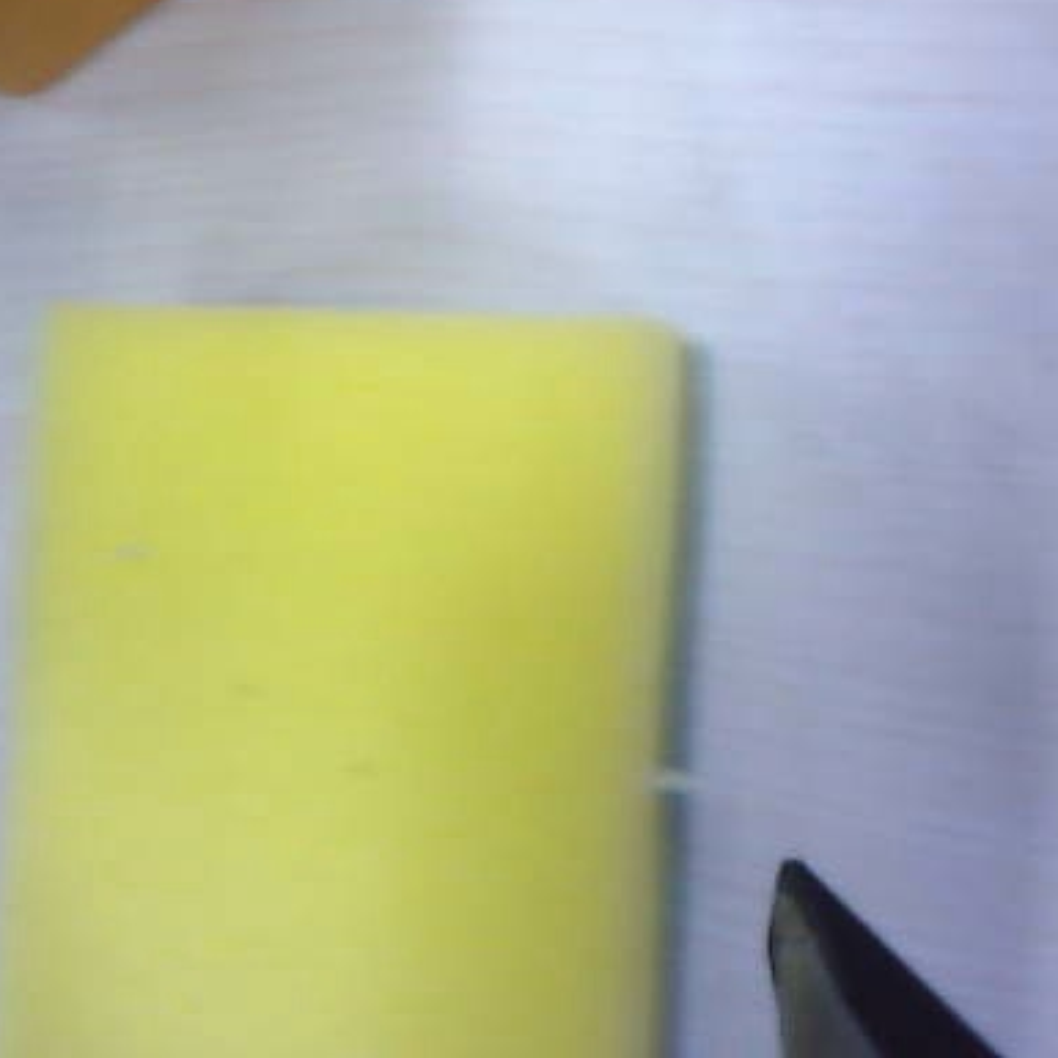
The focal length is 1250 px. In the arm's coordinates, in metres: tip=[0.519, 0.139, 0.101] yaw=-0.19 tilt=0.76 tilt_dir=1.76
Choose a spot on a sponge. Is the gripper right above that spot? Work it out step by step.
Sponge: at (339, 688)
Where the gripper would land: (387, 826)
Error right in the image ≈ -0.005 m
Error up in the image ≈ 0.012 m
Image right, in the arm's axes = (cos(yaw), sin(yaw)) = (cos(-0.19), sin(-0.19)) = (0.982, -0.189)
Image up, in the arm's axes = (-sin(yaw), cos(yaw)) = (0.189, 0.982)
Move = error right × image right + error up × image up = -0.005 × (0.982, -0.189) + 0.012 × (0.189, 0.982) = (-0.003, 0.013) m
Goal = tip + move = (0.519, 0.139) + (-0.003, 0.013) = (0.516, 0.152) m
Length of the move = √((-0.003)² + 0.013²) = 0.013 m
Lined up (within 0.02 m)? 0.013 < 0.02, so yes
